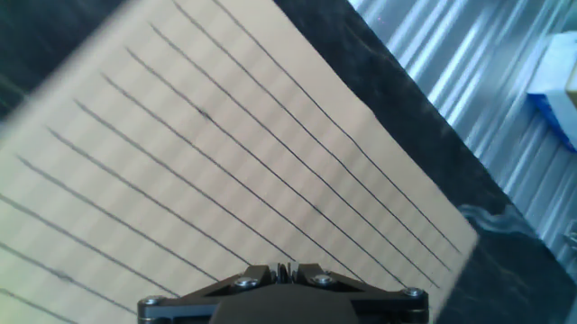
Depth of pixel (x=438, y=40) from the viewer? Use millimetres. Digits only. 423
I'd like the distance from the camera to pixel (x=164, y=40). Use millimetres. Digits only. 282
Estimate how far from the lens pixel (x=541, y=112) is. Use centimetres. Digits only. 53.0
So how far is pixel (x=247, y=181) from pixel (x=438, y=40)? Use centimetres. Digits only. 25.5
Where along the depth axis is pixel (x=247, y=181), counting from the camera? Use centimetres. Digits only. 32.4
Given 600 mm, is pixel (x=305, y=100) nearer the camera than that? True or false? True.
